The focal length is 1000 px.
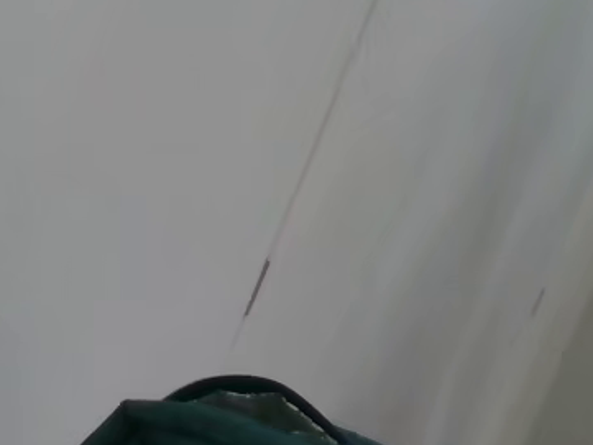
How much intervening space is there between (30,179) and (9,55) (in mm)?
61

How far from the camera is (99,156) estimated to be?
45.1 centimetres

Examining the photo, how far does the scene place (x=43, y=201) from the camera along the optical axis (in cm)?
43.1

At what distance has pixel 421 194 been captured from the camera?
2.585 ft

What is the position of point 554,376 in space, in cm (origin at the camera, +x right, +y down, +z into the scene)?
(37.2, 22.3, 149.4)

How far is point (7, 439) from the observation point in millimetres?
482

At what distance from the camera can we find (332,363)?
777 millimetres

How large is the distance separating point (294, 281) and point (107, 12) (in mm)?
292

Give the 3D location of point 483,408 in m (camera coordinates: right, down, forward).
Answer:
(0.220, 0.219, 1.215)

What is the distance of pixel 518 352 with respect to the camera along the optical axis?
4.091 feet

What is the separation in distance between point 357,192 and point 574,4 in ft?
1.12

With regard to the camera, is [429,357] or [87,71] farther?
[429,357]

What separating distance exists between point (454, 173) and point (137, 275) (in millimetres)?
382

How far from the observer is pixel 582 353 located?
1.49 metres

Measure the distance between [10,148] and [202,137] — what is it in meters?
0.13

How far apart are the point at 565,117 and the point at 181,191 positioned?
1.993 ft

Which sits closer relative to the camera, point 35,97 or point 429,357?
point 35,97

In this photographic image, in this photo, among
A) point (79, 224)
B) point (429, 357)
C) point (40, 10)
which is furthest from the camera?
point (429, 357)

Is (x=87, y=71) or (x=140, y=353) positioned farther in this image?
(x=140, y=353)

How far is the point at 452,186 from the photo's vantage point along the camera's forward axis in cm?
83.4

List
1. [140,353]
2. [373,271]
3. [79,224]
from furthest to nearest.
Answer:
[373,271], [140,353], [79,224]

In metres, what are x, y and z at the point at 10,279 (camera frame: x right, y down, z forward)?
(-0.125, 0.025, 0.436)

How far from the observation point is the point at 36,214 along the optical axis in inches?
17.01
